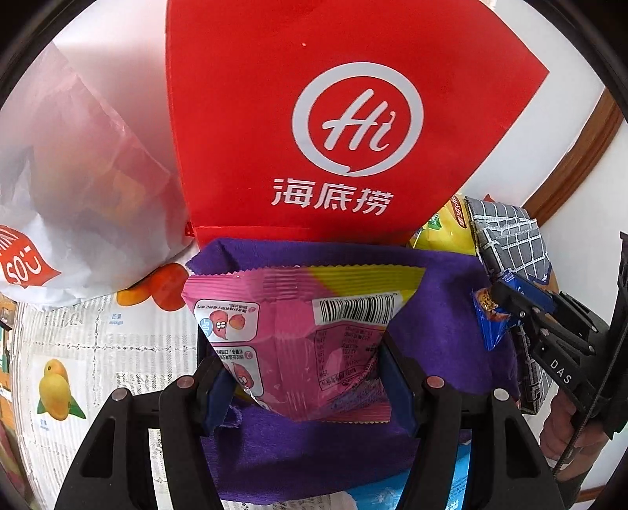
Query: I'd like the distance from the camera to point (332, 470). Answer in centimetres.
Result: Around 14.1 centimetres.
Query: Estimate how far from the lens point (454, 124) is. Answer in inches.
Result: About 4.6 inches.
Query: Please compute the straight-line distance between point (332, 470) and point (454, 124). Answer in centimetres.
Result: It's about 26.7 centimetres.
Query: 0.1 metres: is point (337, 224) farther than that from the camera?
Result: yes
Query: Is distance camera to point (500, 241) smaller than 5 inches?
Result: no
